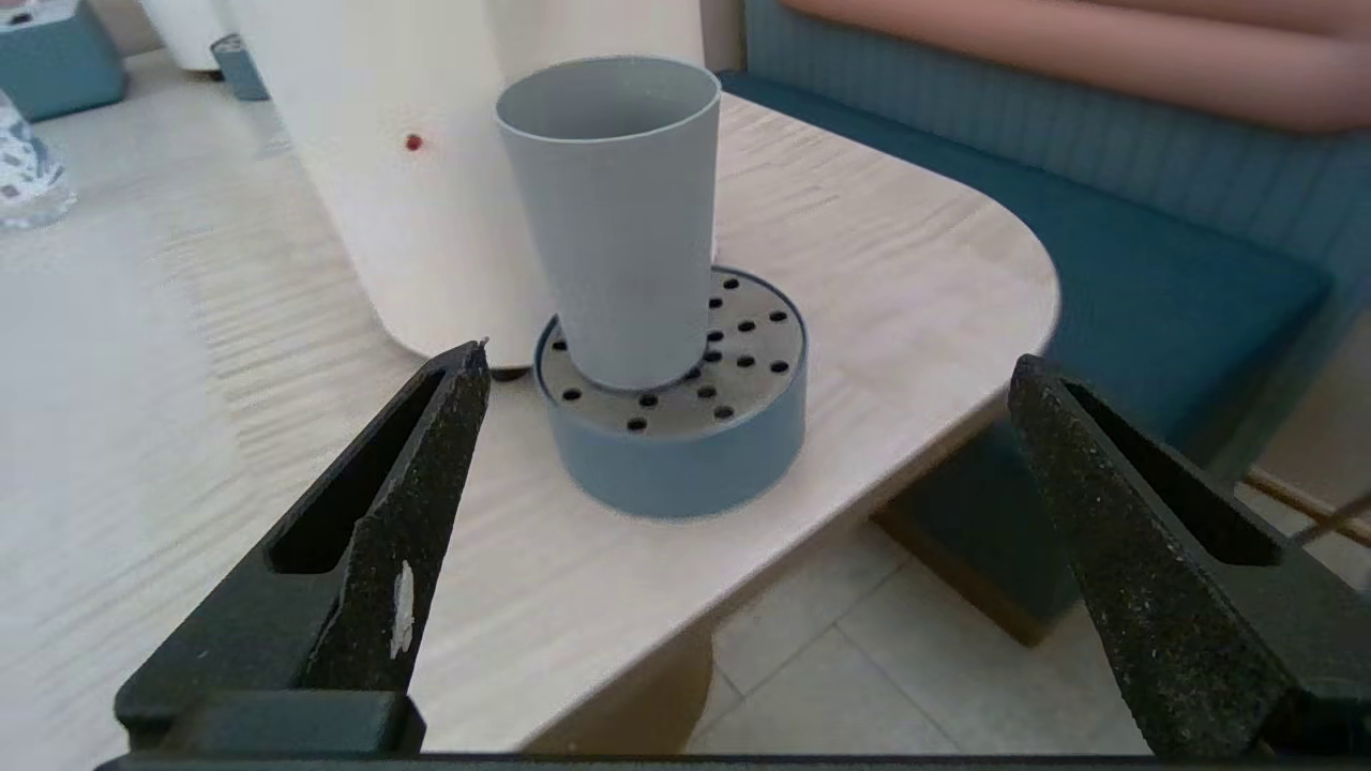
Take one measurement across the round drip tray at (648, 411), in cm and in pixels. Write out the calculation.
True size ~ 11.1 cm
Edges: (556, 441), (807, 360)
Size in the image = sqrt((807 - 556)**2 + (441 - 360)**2) = 264 px
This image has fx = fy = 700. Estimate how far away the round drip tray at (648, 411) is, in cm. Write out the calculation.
Depth = focal length * true size / size in the image = 700 * 11.1 / 264 = 29.4 cm
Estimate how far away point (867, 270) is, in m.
0.422
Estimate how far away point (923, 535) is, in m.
0.994
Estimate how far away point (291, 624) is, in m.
0.073
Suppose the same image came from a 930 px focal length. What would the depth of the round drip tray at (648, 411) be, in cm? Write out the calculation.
Depth = focal length * true size / size in the image = 930 * 11.1 / 264 = 39.1 cm
